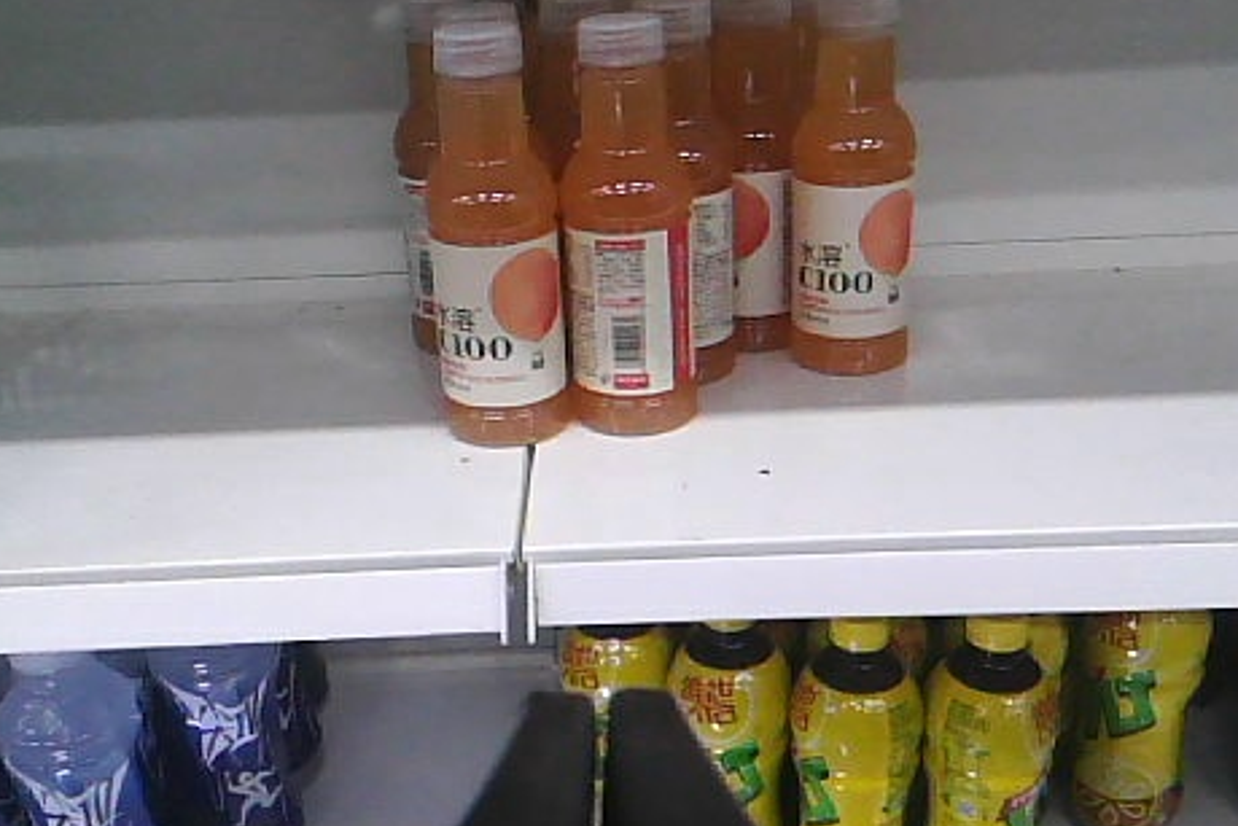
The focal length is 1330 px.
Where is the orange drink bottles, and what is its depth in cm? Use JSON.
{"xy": [631, 230], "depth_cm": 61.4}
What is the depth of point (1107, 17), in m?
0.791
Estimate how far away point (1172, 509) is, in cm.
56.7
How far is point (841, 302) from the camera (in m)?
0.702
